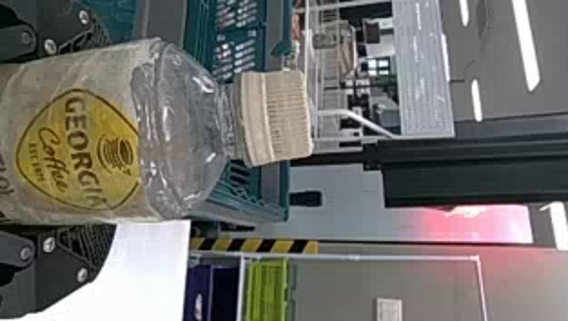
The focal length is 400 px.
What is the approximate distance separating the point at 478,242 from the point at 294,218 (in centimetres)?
98.5

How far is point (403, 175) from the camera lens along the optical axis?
5.141ft

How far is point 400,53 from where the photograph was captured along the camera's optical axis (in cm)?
168.6

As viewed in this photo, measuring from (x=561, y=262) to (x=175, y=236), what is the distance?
1.98 metres

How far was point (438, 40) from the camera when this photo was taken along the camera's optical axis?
165.8 centimetres

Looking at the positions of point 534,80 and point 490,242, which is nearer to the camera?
point 490,242

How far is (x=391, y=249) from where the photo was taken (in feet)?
7.22

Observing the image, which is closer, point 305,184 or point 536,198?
point 536,198

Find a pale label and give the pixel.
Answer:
(40, 136)

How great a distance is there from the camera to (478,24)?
5753 mm

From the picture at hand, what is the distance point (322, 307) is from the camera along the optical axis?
86.07 inches

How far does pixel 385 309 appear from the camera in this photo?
209.8 centimetres

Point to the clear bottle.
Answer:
(182, 133)

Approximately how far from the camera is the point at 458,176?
152.4cm

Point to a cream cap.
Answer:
(276, 118)

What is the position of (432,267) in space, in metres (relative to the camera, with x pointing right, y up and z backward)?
(0.763, -0.551, -2.102)

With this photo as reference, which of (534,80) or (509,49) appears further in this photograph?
(509,49)

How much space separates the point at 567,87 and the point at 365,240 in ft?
8.63

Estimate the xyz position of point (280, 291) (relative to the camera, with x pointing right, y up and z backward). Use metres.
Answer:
(-0.022, -0.626, -1.920)

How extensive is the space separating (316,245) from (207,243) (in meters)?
0.68
